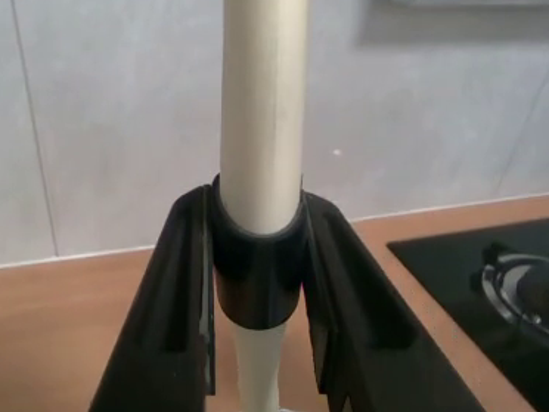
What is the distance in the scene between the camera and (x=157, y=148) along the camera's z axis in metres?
0.632

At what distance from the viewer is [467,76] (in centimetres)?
76.5

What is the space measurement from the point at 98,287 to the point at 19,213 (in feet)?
0.481

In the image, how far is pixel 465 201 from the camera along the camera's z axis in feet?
3.044

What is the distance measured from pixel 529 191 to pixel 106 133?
769mm

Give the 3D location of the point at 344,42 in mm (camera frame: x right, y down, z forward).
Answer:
(87, -212, 649)

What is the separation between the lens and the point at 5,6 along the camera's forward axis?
472 mm

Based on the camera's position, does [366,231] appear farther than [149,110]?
Yes

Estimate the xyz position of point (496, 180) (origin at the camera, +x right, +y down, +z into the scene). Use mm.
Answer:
(387, -43, 900)

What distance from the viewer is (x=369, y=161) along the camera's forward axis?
0.796 m

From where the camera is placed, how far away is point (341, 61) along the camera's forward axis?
66.3 centimetres

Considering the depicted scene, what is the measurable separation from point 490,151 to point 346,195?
0.885 feet

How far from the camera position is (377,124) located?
75.5cm

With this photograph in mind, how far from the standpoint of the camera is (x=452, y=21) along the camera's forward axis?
2.277 feet

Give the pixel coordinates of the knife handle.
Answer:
(263, 90)

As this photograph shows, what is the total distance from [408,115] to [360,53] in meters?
0.148

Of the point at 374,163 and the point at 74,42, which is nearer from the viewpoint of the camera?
the point at 74,42

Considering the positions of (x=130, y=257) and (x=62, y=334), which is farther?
(x=130, y=257)
